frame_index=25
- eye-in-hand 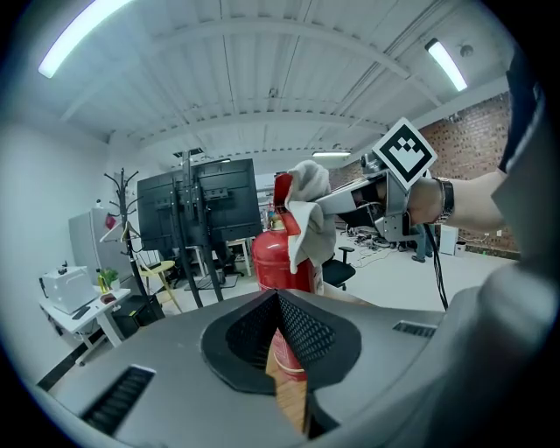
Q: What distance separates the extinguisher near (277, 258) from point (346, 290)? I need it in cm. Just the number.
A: 191.2
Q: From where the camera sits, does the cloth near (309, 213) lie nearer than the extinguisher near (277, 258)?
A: Yep.
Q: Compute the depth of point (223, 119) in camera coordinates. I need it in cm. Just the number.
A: 189.2
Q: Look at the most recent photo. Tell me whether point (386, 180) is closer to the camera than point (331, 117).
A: Yep.
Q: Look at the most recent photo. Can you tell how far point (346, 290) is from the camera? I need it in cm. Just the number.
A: 155.5
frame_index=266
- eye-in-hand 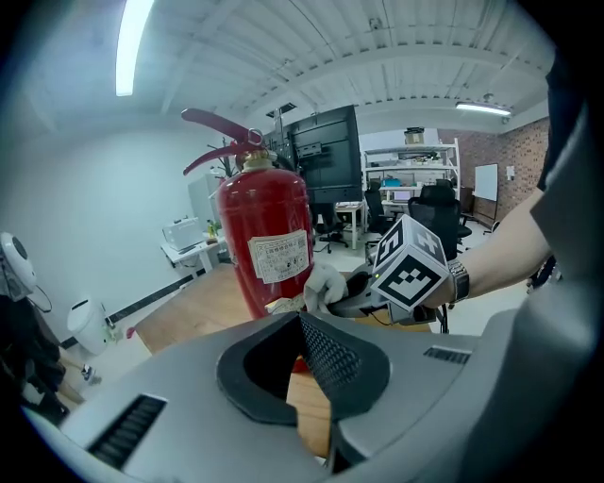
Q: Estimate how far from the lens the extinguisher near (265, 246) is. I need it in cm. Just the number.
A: 15.6
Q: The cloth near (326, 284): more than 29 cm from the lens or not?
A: Nope.
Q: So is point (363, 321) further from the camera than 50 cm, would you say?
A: Nope.
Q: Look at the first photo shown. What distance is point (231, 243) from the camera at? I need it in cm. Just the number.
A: 237.5
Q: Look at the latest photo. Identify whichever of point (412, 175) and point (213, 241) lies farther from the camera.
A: point (412, 175)
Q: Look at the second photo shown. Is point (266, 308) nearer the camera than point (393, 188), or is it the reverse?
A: point (266, 308)
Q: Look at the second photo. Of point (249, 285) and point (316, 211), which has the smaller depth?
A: point (249, 285)
